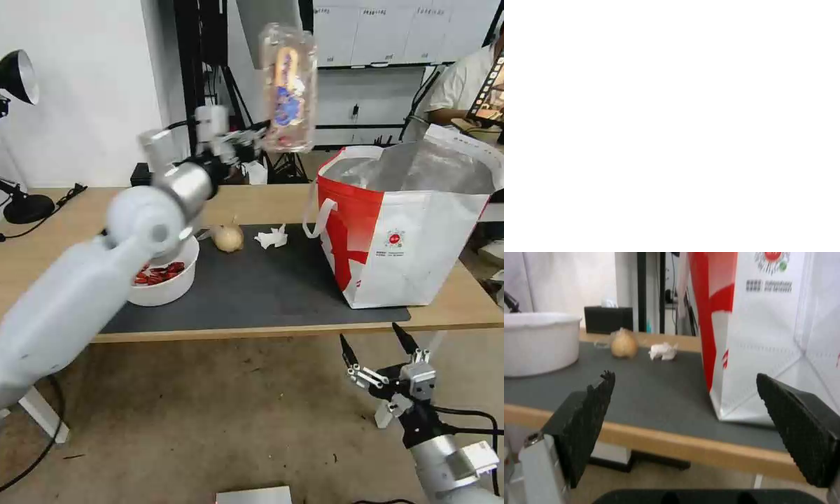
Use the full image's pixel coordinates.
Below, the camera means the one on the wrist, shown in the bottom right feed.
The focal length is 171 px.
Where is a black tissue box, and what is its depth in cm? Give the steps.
Position in the image: (608, 319)
Edge pixels: (585, 320), (632, 320)
Span in the image = 632 - 585 = 47 px
True span ~ 22.8 cm
Depth = focal length * true span / span in the image = 171 * 22.8 / 47 = 83.0 cm
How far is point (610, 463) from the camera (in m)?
1.24
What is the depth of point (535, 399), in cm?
34.0
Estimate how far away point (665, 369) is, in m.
0.48
